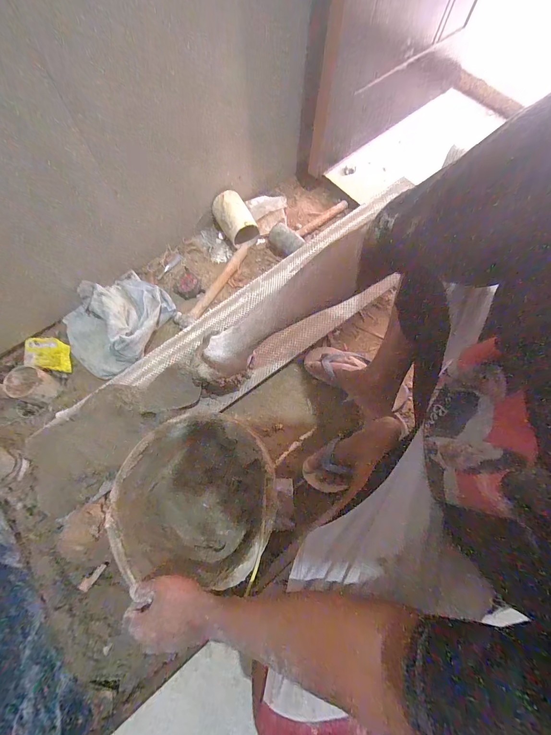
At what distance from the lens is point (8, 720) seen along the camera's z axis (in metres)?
0.429

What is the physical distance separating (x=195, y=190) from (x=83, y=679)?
3.706ft

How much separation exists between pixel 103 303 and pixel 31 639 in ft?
2.225

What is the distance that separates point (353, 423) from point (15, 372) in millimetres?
883

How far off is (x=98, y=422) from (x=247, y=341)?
46.8cm

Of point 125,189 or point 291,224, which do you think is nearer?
point 125,189

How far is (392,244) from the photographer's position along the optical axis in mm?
334

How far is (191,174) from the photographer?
0.795 meters

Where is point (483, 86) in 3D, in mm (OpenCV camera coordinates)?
(751, -1015, 1047)

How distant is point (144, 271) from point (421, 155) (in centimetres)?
126.9

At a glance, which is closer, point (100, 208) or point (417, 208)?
point (417, 208)

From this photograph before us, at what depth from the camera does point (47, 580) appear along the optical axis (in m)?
0.583

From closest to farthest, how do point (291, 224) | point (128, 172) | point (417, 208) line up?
point (417, 208) → point (128, 172) → point (291, 224)

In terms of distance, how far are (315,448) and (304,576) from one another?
0.319 metres

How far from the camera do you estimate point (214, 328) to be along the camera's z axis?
72.0cm

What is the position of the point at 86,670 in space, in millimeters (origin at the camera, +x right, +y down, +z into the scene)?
(-347, 556, 532)

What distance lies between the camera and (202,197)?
0.871m

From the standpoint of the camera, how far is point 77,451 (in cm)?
67.4

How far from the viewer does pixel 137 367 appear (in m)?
0.740

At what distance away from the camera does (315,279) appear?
1.377ft

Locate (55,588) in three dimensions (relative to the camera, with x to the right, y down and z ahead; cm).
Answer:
(-44.0, 44.2, 57.9)

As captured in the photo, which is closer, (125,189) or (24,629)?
(24,629)

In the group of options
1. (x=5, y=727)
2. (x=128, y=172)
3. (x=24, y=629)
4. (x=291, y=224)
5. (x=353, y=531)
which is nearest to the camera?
(x=353, y=531)
